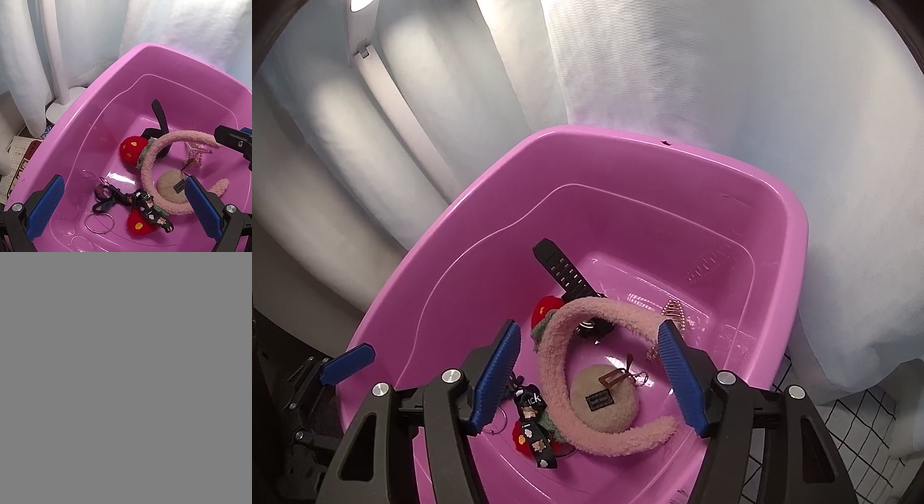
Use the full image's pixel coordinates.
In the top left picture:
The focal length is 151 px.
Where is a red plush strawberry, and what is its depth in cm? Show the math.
Location: (132, 149)
Edge pixels: (124, 162), (138, 135)
Size in the image = sqrt((138 - 124)^2 + (162 - 135)^2) = 30 px
Actual size: about 5.9 cm
Distance = focal length * actual size / size in the image = 151 * 5.9 / 30 = 29.7 cm
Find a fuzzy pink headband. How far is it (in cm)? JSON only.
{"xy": [150, 166], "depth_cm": 25.5}
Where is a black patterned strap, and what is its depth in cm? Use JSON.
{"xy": [149, 207], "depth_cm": 21.4}
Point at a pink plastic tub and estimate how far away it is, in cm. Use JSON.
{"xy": [175, 53], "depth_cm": 23.7}
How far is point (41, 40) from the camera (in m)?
0.215
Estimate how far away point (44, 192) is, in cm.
8.0
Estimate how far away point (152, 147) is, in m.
0.254
